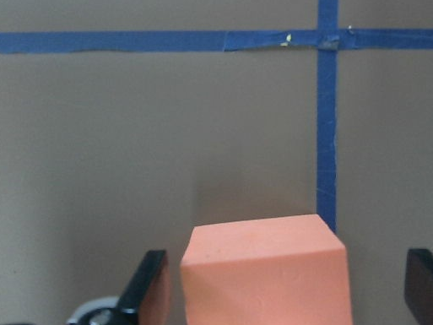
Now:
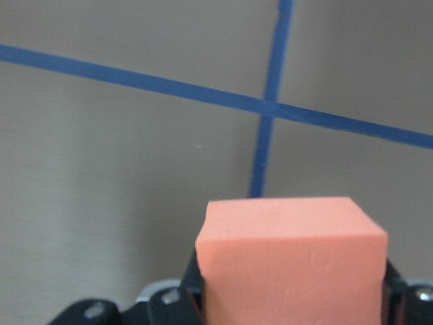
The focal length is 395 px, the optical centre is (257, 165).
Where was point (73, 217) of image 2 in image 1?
out of view
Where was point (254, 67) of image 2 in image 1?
out of view
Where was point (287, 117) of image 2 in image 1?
out of view
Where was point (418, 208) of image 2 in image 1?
[82, 145]
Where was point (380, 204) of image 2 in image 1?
[21, 151]
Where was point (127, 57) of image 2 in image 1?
out of view
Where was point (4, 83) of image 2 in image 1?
out of view
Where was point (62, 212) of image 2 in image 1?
out of view
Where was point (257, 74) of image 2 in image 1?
out of view
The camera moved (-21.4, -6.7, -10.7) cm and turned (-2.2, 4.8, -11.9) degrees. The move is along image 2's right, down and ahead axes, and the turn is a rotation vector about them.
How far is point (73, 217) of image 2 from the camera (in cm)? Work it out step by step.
In image 1: out of view, so can't triangulate
Estimated depth: about 26.4 cm
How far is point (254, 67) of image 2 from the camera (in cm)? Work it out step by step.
In image 1: out of view, so can't triangulate
Estimated depth: about 26.2 cm
